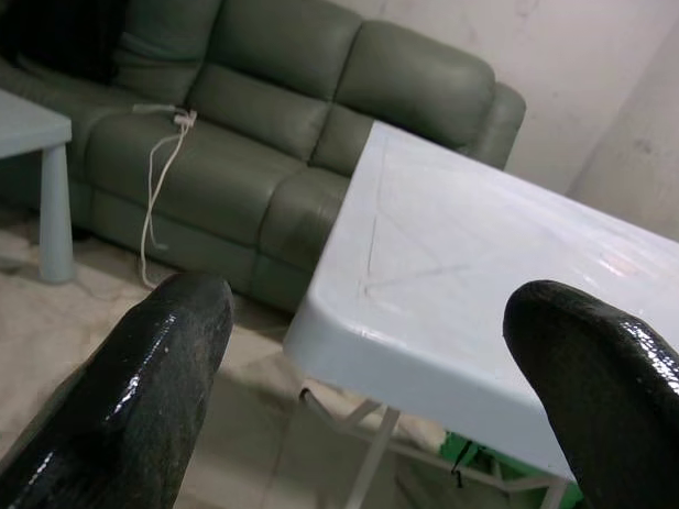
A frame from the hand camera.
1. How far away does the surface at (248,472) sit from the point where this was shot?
Around 92.1 cm.
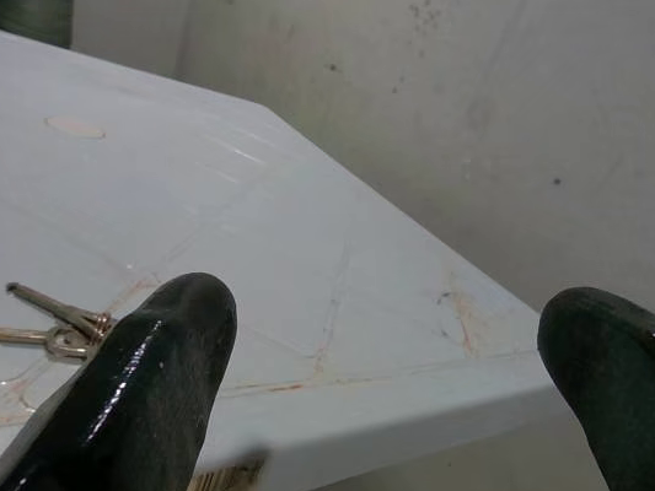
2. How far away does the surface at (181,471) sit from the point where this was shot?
Around 7.8 cm.
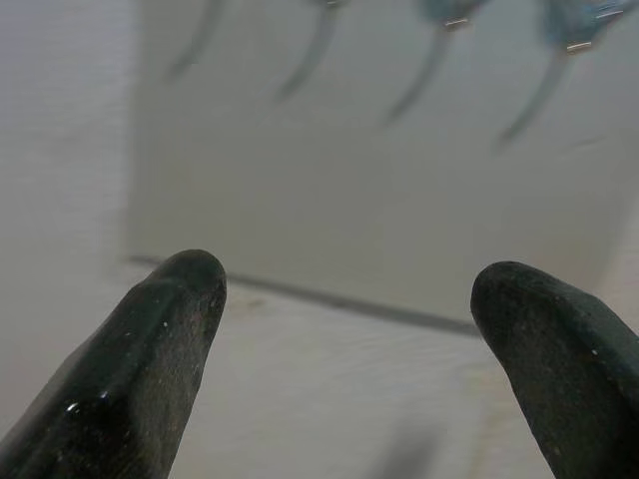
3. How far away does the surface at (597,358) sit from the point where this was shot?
Around 6.2 cm.
